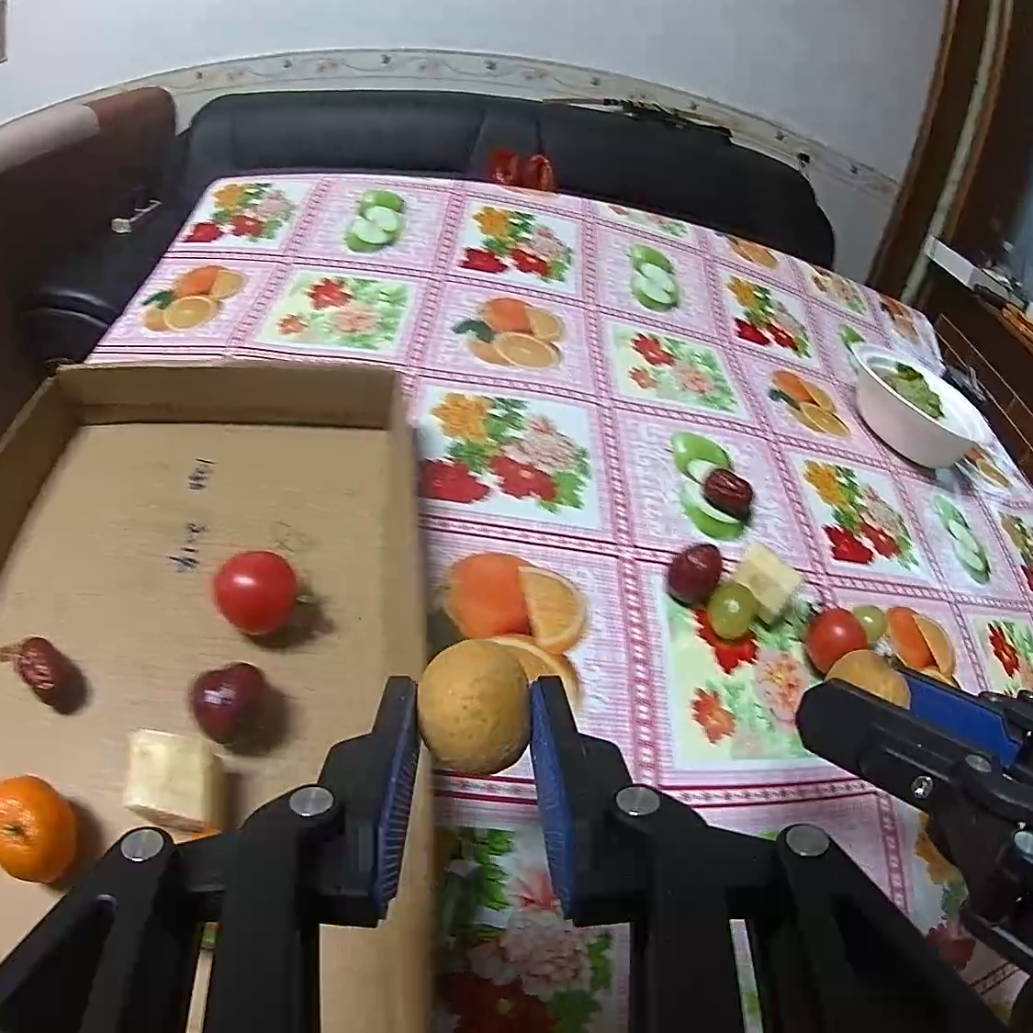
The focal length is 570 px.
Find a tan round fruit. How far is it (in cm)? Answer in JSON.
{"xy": [472, 685], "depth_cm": 11.1}
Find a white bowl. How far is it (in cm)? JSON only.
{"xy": [937, 444], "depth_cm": 32.9}
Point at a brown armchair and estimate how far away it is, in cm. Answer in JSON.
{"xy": [69, 188], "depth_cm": 89.5}
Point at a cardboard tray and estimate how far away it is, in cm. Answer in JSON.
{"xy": [125, 482], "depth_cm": 24.9}
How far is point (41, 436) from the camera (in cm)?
23.8
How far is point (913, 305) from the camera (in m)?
1.119
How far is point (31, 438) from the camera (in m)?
0.229
